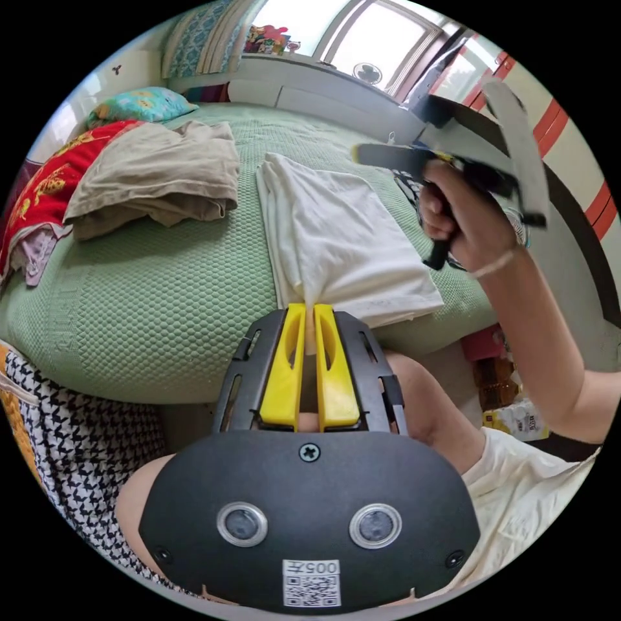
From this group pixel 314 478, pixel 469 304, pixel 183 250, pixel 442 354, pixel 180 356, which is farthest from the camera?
pixel 442 354

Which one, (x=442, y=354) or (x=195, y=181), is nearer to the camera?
(x=195, y=181)

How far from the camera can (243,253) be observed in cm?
22.5

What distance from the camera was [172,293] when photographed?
6.77 inches

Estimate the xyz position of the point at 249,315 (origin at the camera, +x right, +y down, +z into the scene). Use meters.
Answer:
(-0.074, 0.001, 0.201)

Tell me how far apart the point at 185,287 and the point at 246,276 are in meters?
0.076

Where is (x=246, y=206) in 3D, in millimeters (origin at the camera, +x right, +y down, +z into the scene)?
(-107, -174, 249)

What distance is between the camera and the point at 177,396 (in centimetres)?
17.9

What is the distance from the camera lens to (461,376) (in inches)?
43.88

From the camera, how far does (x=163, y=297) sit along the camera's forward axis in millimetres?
166

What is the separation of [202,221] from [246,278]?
0.122m

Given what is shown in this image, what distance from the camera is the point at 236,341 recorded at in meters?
0.192

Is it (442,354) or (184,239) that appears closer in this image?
(184,239)

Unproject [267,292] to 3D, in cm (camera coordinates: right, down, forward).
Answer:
(-5.6, -2.8, 21.7)

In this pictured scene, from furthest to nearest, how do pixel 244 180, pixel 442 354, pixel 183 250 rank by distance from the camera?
pixel 442 354, pixel 244 180, pixel 183 250

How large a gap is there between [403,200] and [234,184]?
0.529 meters

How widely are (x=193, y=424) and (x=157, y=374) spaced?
0.522m

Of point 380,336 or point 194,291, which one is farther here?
point 380,336

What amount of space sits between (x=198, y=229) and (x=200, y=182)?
0.066 meters

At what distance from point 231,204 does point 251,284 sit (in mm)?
128

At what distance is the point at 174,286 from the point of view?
175mm

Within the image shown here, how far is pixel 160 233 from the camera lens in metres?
0.188

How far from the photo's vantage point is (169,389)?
0.167 meters
